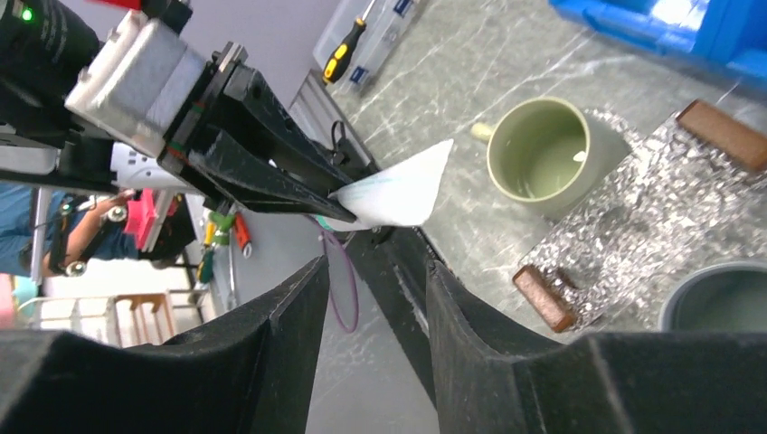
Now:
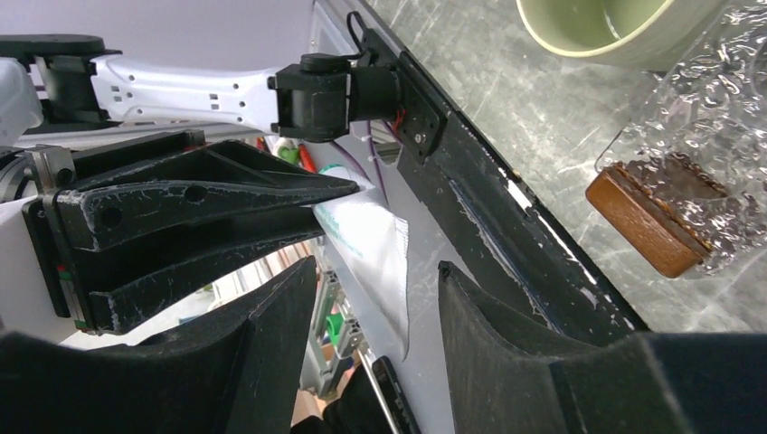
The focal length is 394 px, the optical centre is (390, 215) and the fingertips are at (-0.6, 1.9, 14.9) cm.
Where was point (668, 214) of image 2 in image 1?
[557, 296]
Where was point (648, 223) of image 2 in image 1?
[546, 299]
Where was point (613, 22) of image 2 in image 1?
[530, 187]
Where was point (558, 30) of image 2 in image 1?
[504, 180]
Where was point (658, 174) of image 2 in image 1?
[552, 274]
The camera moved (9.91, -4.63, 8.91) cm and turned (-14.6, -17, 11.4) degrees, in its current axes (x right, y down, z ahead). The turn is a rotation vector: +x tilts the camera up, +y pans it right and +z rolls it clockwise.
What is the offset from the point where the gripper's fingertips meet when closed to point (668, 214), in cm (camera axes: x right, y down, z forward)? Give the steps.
In image 1: (557, 296)
Lens distortion: small
Corrected for the turn = (557, 296) rotated by (14.6, 17, -11.4) degrees = (723, 146)
Shift in y = 146 - 214 = -68 px
Pixels from centre = 146 - 215 = -69 px
Depth = (focal length × move down - pixels from centre × move ahead) / shift = (394 × (-4.63) - (-69) × 8.91) / (-68) = (-1824.22 - (-614.79)) / (-68) = -1209.43 / (-68) = 17.8 cm
Right of the camera ≈ 12.7 cm
Down from the camera ≈ 0.0 cm
Offset = (right, down, depth) - fingertips = (12.7, 0.0, 17.8) - (-0.6, 1.9, 14.9) = (13.3, -1.9, 2.9) cm
Would the fingertips close on that exact spot? no
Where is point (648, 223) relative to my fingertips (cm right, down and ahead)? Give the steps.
In image 1: (546, 299)
Lens distortion: small
Corrected for the turn = (546, 299) rotated by (14.6, 17, -11.4) degrees = (707, 152)
Shift in y = 152 - 223 = -71 px
Pixels from centre = 152 - 215 = -63 px
Depth = (focal length × move down - pixels from centre × move ahead) / shift = (394 × (-4.63) - (-63) × 8.91) / (-71) = (-1824.22 - (-561.33)) / (-71) = -1262.89 / (-71) = 17.8 cm
Right of the camera = (x - centre x) × depth / focal length = (648 - 390) × 17.8 / 394 = 11.7 cm
Down from the camera = (y - centre y) × depth / focal length = (223 - 215) × 17.8 / 394 = 0.4 cm
Offset = (right, down, depth) - fingertips = (11.7, 0.4, 17.8) - (-0.6, 1.9, 14.9) = (12.3, -1.5, 2.9) cm
Would the fingertips close on that exact spot? no
